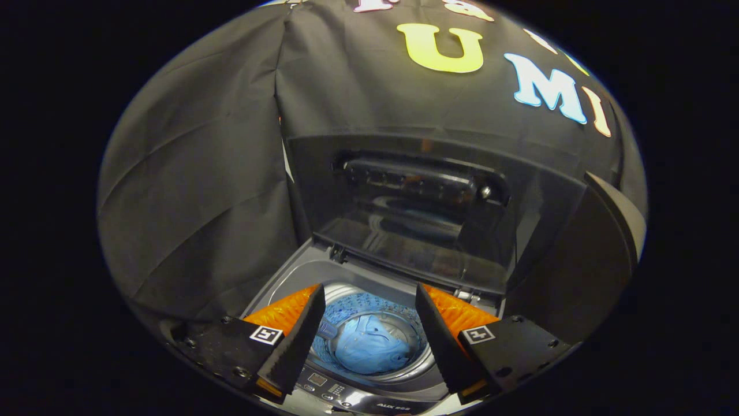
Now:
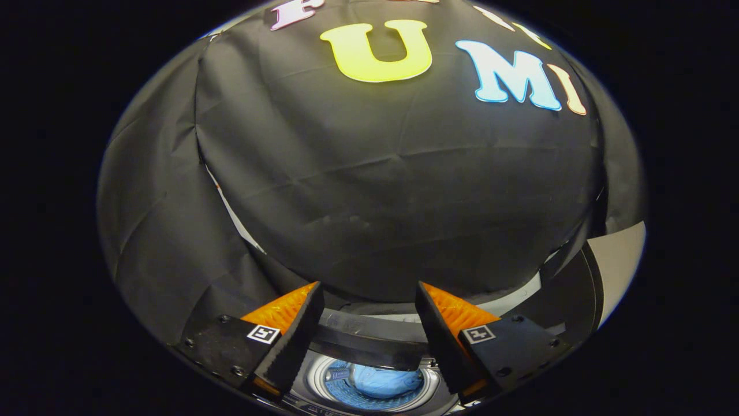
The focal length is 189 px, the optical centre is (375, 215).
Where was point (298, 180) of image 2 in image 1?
[353, 129]
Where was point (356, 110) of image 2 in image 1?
[417, 86]
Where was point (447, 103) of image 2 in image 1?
[489, 96]
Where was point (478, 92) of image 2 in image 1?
[516, 94]
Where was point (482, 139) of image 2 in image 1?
[514, 131]
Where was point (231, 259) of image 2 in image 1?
[267, 182]
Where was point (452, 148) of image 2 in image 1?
[488, 132]
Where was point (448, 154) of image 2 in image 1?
[483, 136]
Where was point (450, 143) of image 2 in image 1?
[487, 127]
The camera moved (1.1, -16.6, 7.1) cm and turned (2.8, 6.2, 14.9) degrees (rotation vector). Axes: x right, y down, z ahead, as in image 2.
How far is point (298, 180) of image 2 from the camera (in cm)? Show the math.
Match in image 1: (353, 129)
Lens distortion: too large to triangulate
Estimated depth ≈ 55.7 cm
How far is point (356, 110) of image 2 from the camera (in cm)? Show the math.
Match in image 1: (417, 86)
Lens distortion: too large to triangulate
Estimated depth ≈ 46.2 cm
